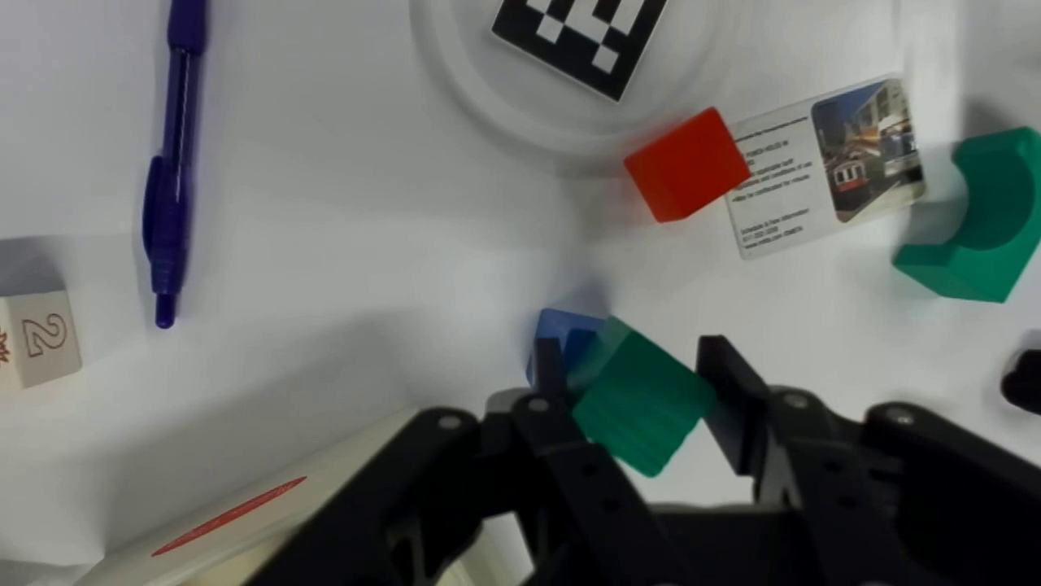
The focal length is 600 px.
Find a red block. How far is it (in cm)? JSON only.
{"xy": [687, 165], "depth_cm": 20.8}
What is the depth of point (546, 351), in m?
0.155
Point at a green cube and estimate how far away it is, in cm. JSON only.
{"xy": [642, 411], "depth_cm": 15.0}
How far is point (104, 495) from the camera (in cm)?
22.6
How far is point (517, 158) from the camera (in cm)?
22.8
